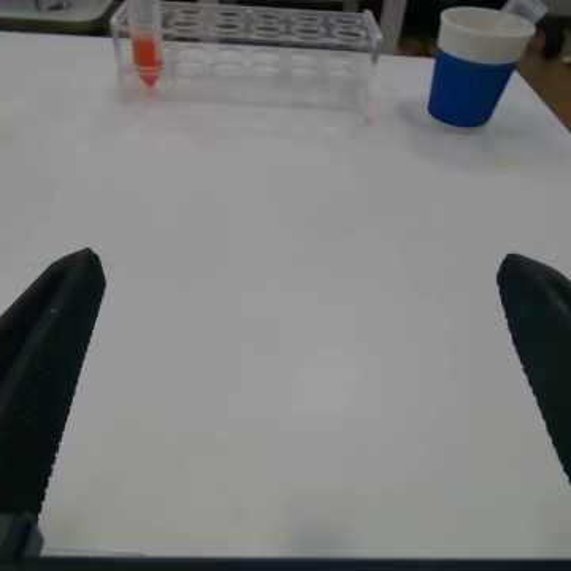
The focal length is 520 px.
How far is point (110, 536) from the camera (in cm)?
21.6
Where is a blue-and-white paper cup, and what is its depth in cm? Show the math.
Location: (486, 34)
Edges: (434, 62), (511, 73)
Apparent size = √((511 - 434)² + (73 - 62)²) = 78 px
Actual size ≈ 6.6 cm
Depth = focal length · actual size / apparent size = 520 · 6.6 / 78 = 44.0 cm
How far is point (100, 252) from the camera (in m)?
0.340
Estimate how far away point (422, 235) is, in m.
0.371
